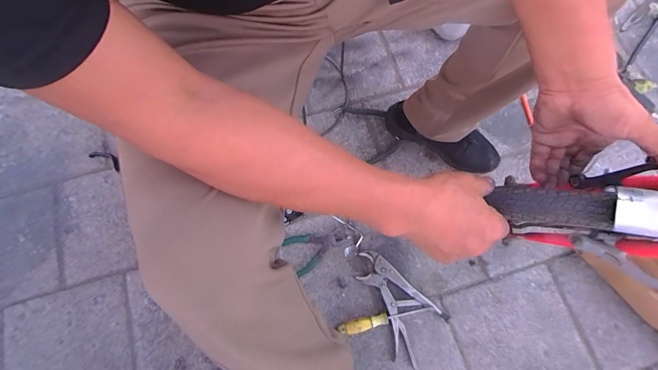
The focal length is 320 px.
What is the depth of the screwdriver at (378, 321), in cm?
67.0
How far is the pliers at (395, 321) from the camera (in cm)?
68.2
